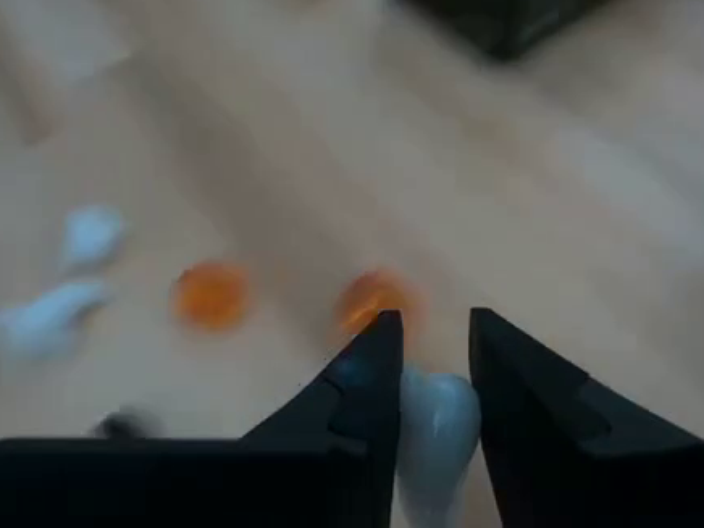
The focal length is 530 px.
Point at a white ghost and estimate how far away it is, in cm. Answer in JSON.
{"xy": [34, 326], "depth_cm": 17.2}
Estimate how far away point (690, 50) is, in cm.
23.7
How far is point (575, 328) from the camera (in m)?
0.172
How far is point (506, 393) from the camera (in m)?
0.081
